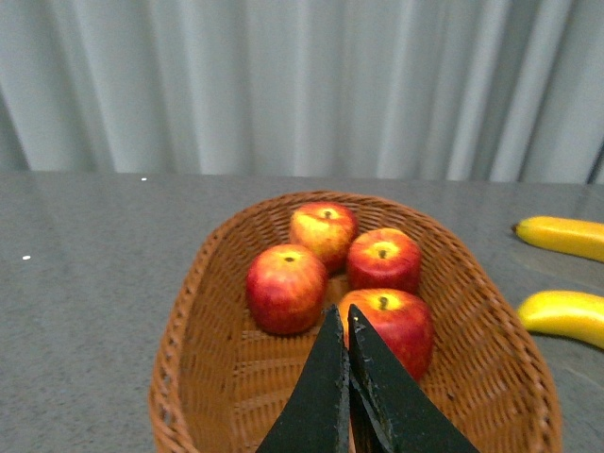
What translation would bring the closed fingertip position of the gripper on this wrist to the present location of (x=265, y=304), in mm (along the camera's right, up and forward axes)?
(-37, -35, 193)

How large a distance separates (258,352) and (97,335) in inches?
5.83

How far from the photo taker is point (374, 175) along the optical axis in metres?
0.657

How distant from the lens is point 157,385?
21.1 cm

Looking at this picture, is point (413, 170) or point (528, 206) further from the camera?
point (413, 170)

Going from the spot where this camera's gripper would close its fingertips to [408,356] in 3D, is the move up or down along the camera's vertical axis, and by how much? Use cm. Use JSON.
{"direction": "down", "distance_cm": 5.6}

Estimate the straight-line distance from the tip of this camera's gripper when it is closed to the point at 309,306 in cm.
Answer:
19.8

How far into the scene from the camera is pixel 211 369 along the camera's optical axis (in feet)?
0.850

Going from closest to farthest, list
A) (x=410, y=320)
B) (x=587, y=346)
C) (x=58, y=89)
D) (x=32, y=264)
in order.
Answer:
(x=410, y=320) → (x=587, y=346) → (x=32, y=264) → (x=58, y=89)

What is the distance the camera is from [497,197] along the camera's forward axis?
58.6cm

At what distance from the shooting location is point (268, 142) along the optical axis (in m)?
0.652

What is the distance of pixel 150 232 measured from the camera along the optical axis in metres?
0.482

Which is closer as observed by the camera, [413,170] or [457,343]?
[457,343]

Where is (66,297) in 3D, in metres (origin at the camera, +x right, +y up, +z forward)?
(-0.235, -0.066, 0.374)

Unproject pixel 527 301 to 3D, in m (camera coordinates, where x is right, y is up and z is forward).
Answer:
(0.206, -0.063, 0.341)

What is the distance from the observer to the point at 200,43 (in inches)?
21.31

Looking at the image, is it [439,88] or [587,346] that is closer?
[587,346]

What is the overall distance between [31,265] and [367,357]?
1.535ft

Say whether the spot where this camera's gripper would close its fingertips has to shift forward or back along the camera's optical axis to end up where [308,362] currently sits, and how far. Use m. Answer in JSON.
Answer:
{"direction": "back", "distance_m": 0.026}

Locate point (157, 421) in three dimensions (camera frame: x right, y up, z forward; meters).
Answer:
(-0.074, -0.097, 0.191)

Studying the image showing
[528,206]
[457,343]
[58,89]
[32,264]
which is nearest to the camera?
[457,343]

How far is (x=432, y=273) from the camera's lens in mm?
350

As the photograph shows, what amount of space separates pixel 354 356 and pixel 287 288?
0.212m

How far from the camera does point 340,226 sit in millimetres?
359

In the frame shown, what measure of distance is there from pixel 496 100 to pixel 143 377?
617 millimetres

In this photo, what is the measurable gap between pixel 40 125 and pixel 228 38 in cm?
34.8

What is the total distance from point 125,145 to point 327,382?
653 mm
